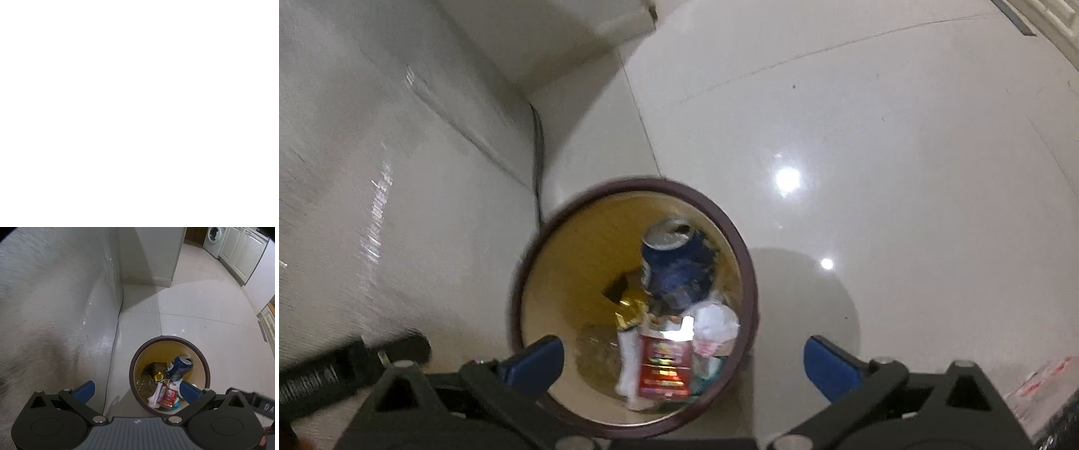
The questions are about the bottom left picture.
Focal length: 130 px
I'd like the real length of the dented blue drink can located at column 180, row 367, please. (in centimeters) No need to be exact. Around 11 centimetres.
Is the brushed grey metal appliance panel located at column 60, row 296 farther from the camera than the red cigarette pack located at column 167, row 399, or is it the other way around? The red cigarette pack.
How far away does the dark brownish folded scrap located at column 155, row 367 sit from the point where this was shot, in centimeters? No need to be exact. Around 49 centimetres.
